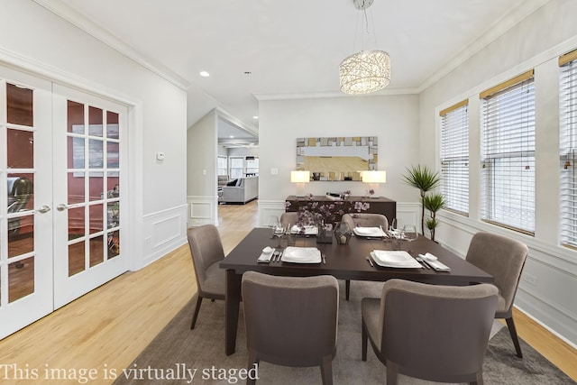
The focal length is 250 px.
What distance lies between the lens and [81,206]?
258 centimetres

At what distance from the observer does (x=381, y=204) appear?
407 cm

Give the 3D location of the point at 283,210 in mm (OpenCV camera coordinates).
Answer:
(-94, 342, 4801)

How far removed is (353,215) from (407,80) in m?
2.76

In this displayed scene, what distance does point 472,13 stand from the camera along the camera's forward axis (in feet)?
7.88

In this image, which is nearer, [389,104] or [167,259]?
[167,259]

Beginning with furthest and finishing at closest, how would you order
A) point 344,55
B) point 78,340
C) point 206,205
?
point 206,205 > point 344,55 > point 78,340

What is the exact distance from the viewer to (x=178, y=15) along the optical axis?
2445 mm

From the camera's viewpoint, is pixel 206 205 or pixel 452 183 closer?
pixel 452 183

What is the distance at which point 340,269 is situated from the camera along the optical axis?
4.85 ft

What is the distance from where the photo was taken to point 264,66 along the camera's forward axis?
356cm

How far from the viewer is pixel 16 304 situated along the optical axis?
201 cm

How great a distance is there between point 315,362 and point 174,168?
3.61 metres

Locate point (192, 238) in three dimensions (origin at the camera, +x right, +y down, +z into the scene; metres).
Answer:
(-0.73, 0.35, 1.94)

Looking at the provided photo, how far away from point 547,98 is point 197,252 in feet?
10.1

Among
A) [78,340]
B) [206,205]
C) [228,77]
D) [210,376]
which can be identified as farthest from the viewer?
[206,205]

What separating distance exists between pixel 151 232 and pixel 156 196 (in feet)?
1.65

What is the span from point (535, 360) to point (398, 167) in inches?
130

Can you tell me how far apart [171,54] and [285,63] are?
57.6 inches

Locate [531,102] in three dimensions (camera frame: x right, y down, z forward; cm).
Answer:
(218, -81, 228)

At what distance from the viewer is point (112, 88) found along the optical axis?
2.82 m

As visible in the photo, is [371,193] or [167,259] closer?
[167,259]

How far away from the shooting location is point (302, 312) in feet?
3.84
